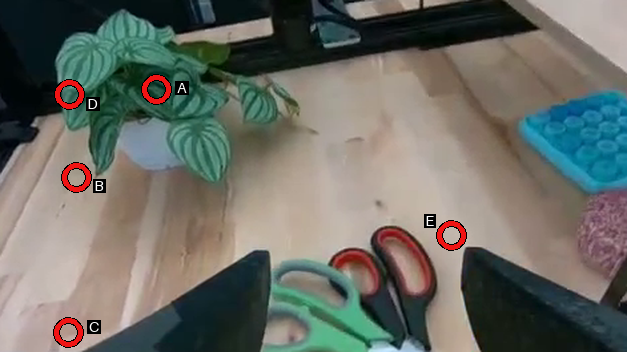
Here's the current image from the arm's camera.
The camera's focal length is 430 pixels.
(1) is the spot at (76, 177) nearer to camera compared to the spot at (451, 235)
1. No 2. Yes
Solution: 1
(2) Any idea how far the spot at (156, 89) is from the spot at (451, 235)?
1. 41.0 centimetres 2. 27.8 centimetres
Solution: 2
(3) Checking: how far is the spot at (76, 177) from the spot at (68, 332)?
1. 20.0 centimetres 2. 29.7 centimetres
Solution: 1
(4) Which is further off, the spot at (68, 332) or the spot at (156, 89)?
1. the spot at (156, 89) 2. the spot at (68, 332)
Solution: 1
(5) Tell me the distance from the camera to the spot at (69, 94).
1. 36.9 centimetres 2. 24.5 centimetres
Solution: 1
